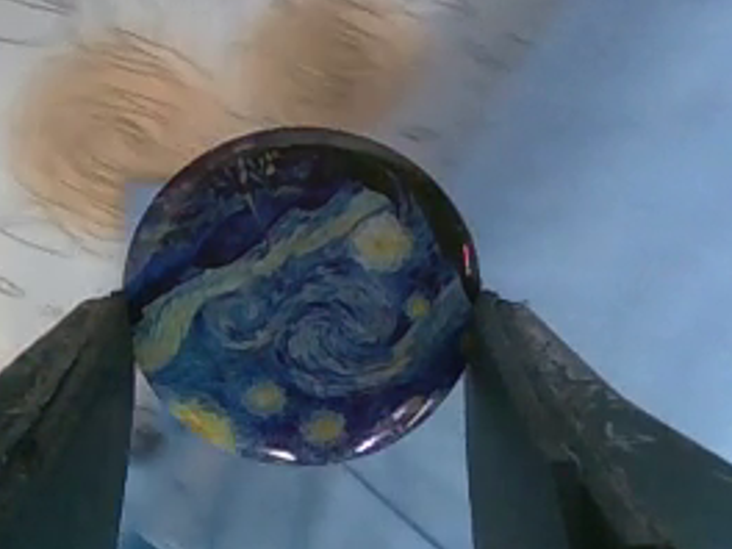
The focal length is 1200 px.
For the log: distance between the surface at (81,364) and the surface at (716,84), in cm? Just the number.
10.5
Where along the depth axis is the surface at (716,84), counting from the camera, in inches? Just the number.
6.9
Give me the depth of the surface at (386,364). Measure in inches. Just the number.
5.7
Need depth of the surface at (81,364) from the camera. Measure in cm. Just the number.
11.5
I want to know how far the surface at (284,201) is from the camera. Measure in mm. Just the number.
139
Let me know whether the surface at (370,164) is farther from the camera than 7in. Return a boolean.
false
